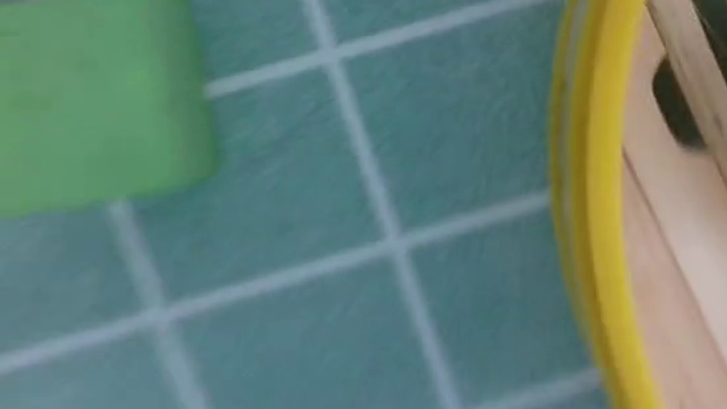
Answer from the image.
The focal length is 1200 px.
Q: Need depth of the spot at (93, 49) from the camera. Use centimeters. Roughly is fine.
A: 21 cm
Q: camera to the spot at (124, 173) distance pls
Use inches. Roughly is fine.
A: 8 in
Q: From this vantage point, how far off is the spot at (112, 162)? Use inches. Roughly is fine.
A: 8 in
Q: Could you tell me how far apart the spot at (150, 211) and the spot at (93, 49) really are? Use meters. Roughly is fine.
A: 0.05 m
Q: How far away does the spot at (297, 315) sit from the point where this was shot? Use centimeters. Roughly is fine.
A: 25 cm
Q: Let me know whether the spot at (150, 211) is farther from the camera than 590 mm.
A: No
